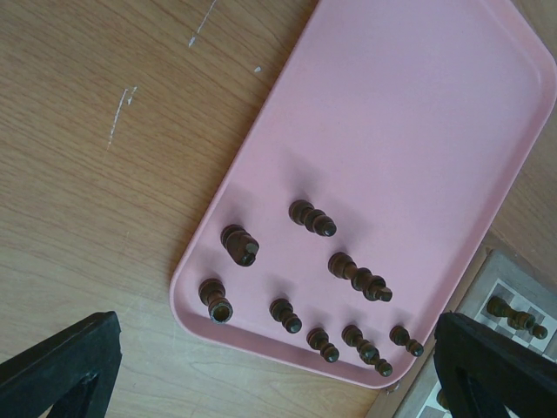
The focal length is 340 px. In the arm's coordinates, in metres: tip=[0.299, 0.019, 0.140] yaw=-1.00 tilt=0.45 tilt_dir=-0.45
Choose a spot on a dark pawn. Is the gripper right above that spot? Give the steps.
Dark pawn: at (302, 212)
Going straight down, the gripper lands at: (203, 233)
Gap right in the image ≈ 0.065 m
Gap up in the image ≈ 0.006 m
Image right, in the arm's axes = (cos(yaw), sin(yaw)) = (cos(-1.00), sin(-1.00)) = (0.540, -0.841)
Image up, in the arm's axes = (-sin(yaw), cos(yaw)) = (0.841, 0.540)
Move = gap right × image right + gap up × image up = 0.065 × (0.540, -0.841) + 0.006 × (0.841, 0.540) = (0.040, -0.051) m
Target = tip + move = (0.299, 0.019) + (0.040, -0.051) = (0.339, -0.032) m
Length of the move = √(0.040² + (-0.051)²) = 0.065 m
Lined up (within 0.02 m)? 0.065 ≥ 0.02, so no
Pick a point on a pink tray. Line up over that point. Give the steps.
Pink tray: at (403, 117)
Going straight down, the gripper lands at: (203, 233)
Gap right in the image ≈ 0.148 m
Gap up in the image ≈ 0.070 m
Image right, in the arm's axes = (cos(yaw), sin(yaw)) = (cos(-1.00), sin(-1.00)) = (0.540, -0.841)
Image up, in the arm's axes = (-sin(yaw), cos(yaw)) = (0.841, 0.540)
Move = gap right × image right + gap up × image up = 0.148 × (0.540, -0.841) + 0.070 × (0.841, 0.540) = (0.139, -0.087) m
Target = tip + move = (0.299, 0.019) + (0.139, -0.087) = (0.438, -0.068) m
Length of the move = √(0.139² + (-0.087)²) = 0.164 m
Lined up before the move (within 0.02 m)? 0.164 ≥ 0.02, so no
